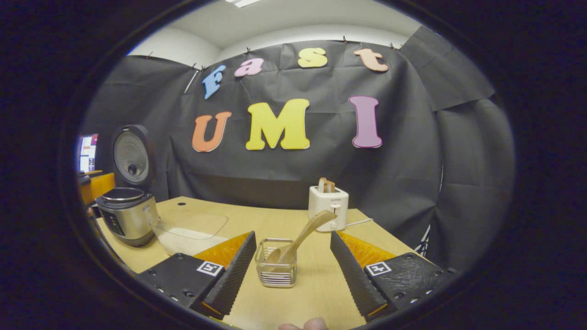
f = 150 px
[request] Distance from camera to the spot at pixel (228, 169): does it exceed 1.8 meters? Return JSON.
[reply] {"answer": false}
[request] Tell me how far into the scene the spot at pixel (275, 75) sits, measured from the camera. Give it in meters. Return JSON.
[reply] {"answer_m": 0.747}
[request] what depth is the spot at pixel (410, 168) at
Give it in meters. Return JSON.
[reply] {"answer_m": 0.603}
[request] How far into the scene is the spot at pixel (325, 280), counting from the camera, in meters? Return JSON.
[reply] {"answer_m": 0.251}
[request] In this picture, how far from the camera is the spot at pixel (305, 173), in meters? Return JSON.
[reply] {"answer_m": 0.741}
